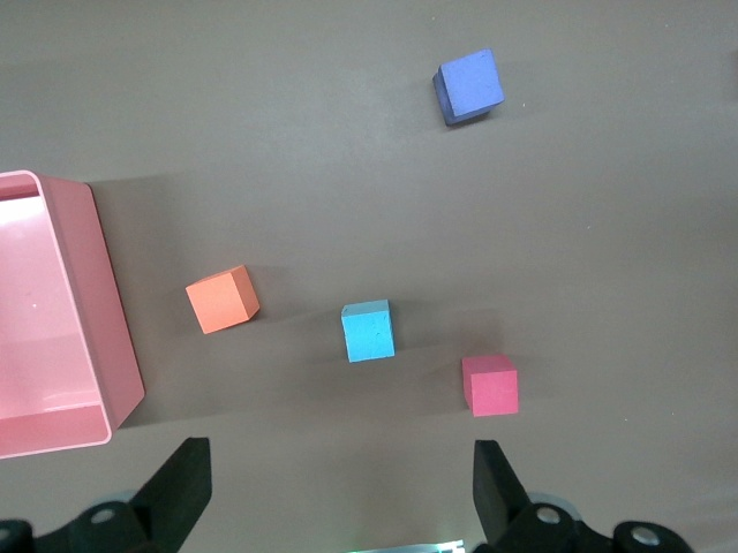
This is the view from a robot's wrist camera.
- If the photo were cut vertically halfway between the blue block at (467,81) and the orange block at (224,300), would the blue block at (467,81) be on the right or left piece?
- Right
- If you had to nudge the blue block at (467,81) into the gripper's reach, which direction, right or left, in the camera frame would you nudge it?
- Left
- If your eyes travel down the frame, which of the blue block at (467,81) or the orange block at (224,300) is the final one they meet?
- The orange block
